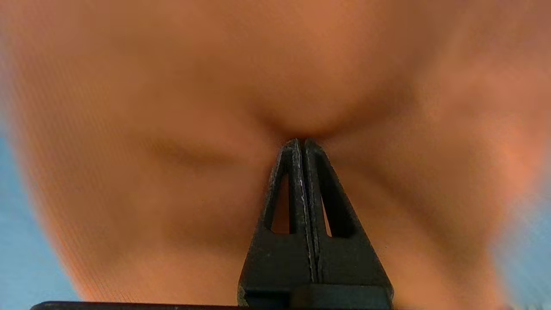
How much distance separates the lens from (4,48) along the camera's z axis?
4.43 inches

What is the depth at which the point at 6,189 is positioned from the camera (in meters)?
0.129

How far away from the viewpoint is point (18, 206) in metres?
0.133

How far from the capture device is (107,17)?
11.4 cm

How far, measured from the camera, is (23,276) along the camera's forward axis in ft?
0.459
